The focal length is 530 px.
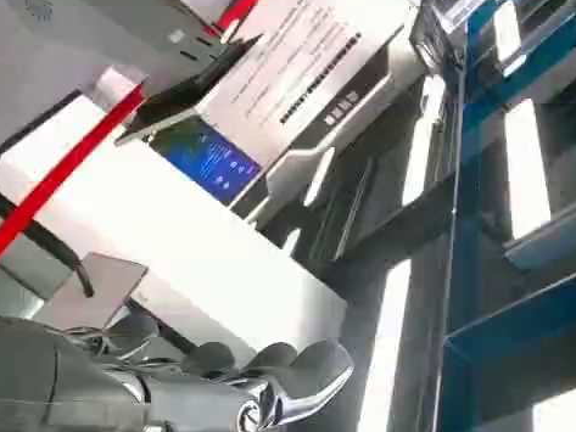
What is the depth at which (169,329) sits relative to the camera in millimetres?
3635

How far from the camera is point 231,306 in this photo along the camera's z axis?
3502 millimetres

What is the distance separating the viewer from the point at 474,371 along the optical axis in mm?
2479

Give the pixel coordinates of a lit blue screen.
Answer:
(205,158)

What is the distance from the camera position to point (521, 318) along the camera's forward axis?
92.06 inches

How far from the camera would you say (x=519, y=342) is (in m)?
2.404

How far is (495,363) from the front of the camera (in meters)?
2.436

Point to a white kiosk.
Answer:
(214, 258)

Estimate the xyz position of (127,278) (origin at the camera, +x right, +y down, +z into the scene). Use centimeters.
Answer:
(-45.3, 17.5, 143.4)

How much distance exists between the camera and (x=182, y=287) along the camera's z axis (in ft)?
11.050

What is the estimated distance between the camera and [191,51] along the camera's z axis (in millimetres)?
1381
